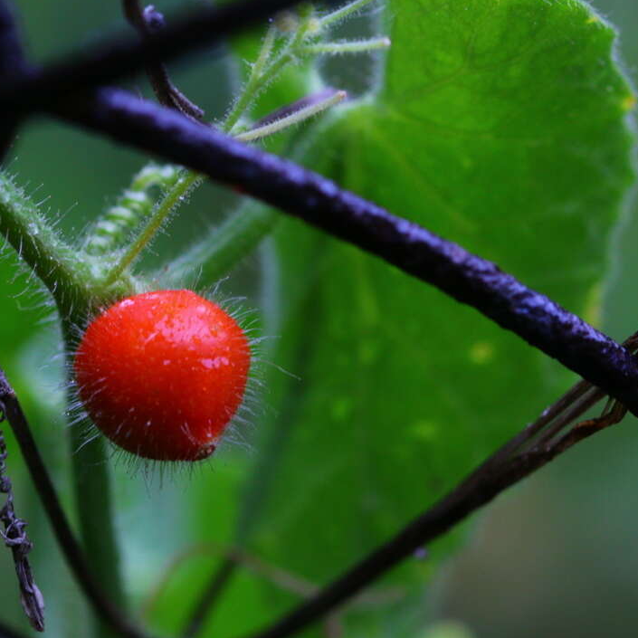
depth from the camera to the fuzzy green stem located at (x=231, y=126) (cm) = 12
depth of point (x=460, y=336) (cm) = 15
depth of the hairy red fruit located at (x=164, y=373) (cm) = 11
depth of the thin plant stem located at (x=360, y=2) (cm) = 12
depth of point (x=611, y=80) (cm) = 13
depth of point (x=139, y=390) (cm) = 11
